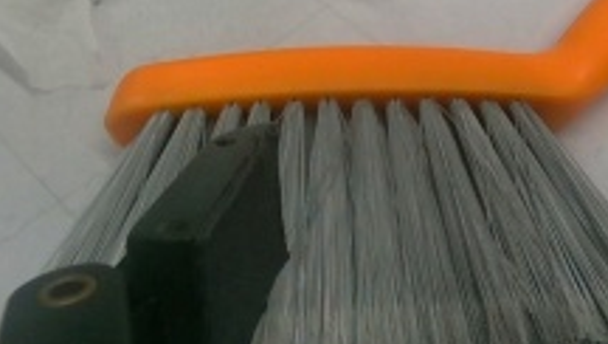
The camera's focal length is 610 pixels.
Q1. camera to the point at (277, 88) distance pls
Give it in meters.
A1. Roughly 0.153 m from the viewpoint.

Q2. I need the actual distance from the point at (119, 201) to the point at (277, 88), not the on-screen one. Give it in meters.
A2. Somewhere around 0.045 m.

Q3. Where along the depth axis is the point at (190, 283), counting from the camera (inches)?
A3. It's 2.8 in away.

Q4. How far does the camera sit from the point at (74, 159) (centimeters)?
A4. It's 16.8 cm away.

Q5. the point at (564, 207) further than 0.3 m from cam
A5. No.

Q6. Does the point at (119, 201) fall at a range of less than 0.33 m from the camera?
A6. Yes.

